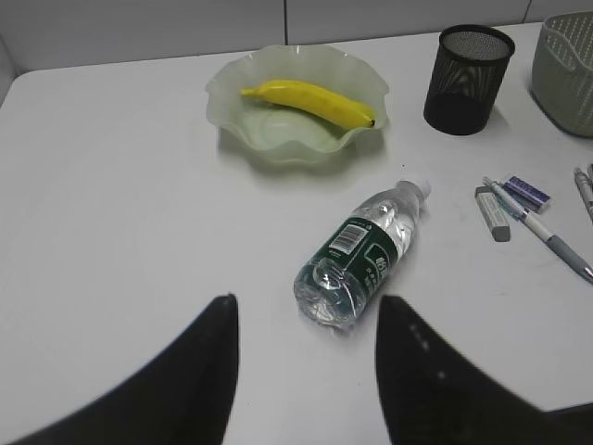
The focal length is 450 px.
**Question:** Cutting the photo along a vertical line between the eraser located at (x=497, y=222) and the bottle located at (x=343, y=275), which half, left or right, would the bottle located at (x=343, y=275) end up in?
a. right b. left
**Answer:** b. left

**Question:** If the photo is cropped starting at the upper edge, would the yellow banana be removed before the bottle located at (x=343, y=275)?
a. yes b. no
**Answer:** a. yes

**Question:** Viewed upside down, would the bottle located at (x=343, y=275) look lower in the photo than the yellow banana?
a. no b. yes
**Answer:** a. no

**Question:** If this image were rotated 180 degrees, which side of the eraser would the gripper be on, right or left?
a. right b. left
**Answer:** a. right

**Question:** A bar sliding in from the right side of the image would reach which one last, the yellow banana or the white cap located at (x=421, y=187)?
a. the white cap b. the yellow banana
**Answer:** b. the yellow banana

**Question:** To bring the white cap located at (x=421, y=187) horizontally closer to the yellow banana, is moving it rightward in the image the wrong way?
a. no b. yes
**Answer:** b. yes

